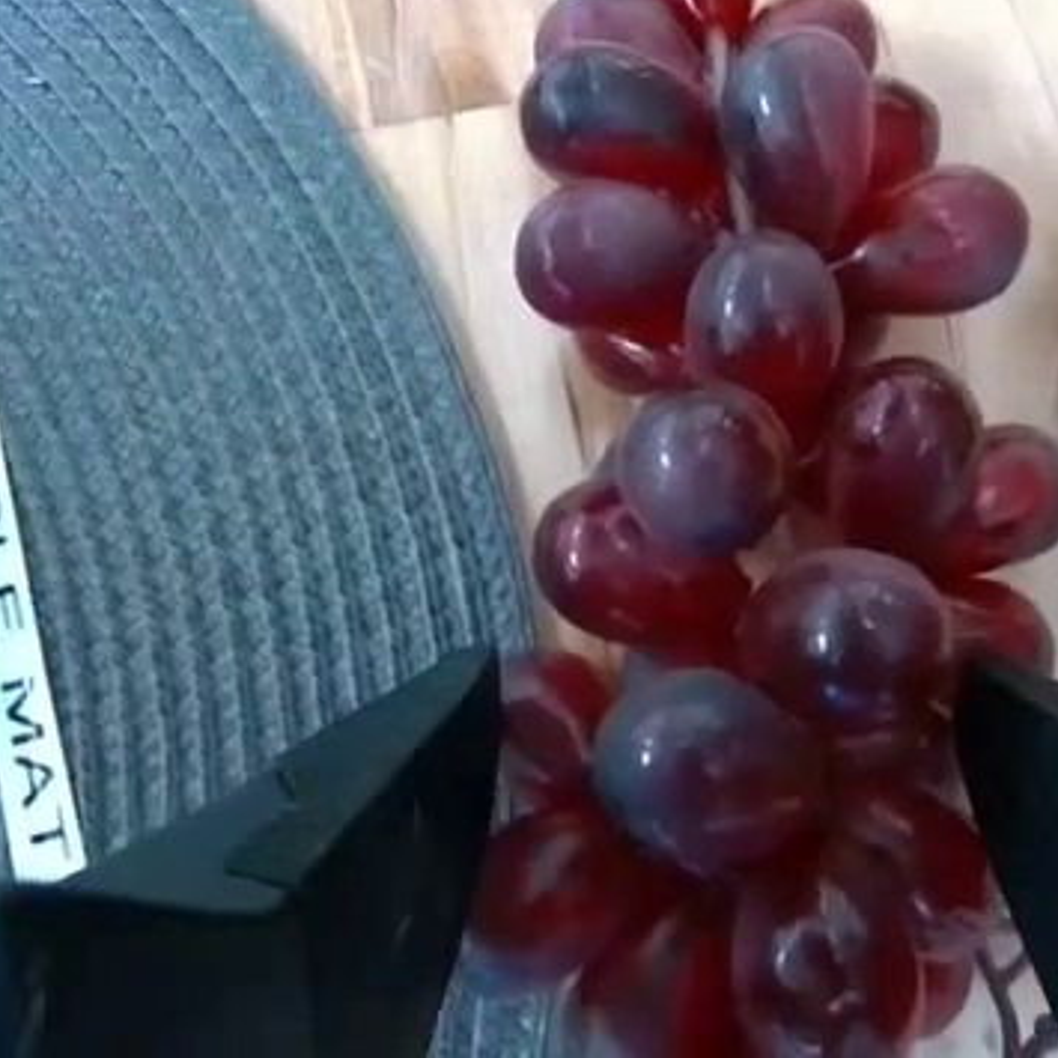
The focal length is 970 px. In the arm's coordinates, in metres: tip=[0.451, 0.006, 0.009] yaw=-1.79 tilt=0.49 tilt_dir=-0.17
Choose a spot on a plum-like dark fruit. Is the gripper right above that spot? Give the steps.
Plum-like dark fruit: at (707, 776)
Spot straight below the gripper: (748, 699)
Offset right in the image ~ -0.005 m
Offset up in the image ~ -0.006 m
Image right, in the arm's axes = (cos(yaw), sin(yaw)) = (cos(-1.79), sin(-1.79)) = (-0.217, -0.976)
Image up, in the arm's axes = (-sin(yaw), cos(yaw)) = (0.976, -0.217)
Move = offset right * image right + offset up * image up = -0.005 * (-0.217, -0.976) + (-0.006) * (0.976, -0.217) = (-0.005, 0.006) m
New position = tip + move = (0.451, 0.006) + (-0.005, 0.006) = (0.446, 0.012) m
Distance to move = sqrt((-0.005)**2 + 0.006**2) = 0.008 m
Lined up (within 0.02 m)? 0.008 < 0.02, so yes
